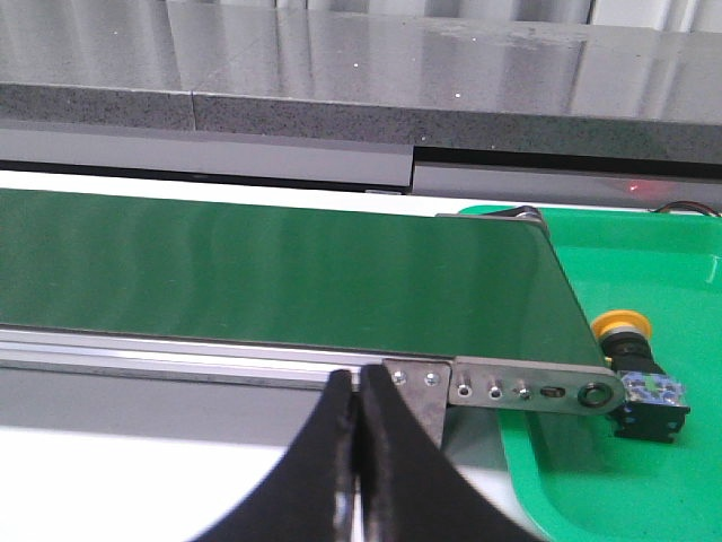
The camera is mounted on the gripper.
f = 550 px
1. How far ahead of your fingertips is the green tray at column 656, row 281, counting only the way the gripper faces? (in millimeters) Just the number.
323
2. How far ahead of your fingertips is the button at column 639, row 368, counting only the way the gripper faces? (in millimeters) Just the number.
180
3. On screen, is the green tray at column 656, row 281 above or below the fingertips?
above
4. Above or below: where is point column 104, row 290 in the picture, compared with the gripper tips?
above
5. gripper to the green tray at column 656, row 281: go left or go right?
right
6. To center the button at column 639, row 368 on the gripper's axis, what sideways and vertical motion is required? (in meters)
right by 0.156, then down by 0.100
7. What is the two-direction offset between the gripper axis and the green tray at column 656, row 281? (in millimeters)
right by 237, then down by 107
